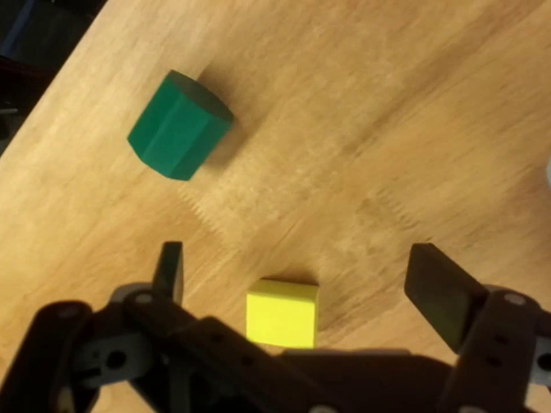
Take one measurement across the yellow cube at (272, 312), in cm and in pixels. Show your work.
Actual span ~ 3.5 cm
Opposite edges: (246, 311), (317, 316)
Apparent span = sqrt((317 - 246)**2 + (316 - 311)**2) = 71 px
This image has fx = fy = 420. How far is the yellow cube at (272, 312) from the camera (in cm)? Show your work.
Depth = focal length * actual span / apparent span = 420 * 3.5 / 71 = 20.7 cm
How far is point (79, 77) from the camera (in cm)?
23.9
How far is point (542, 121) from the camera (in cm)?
17.8
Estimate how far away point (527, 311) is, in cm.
11.0
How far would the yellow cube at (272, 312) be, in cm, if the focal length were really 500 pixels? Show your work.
Depth = focal length * actual span / apparent span = 500 * 3.5 / 71 = 24.6 cm
